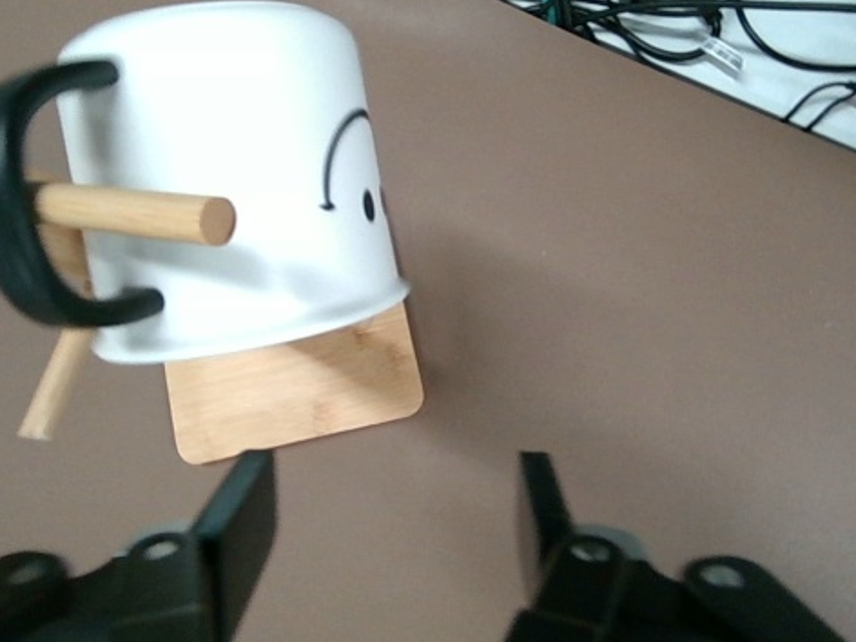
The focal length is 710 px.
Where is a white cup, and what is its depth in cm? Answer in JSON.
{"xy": [236, 100], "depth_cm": 18.0}
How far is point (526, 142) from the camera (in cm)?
48.2
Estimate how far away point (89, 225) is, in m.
0.154
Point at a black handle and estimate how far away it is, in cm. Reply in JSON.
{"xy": [15, 254], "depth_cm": 15.1}
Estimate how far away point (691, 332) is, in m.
0.449
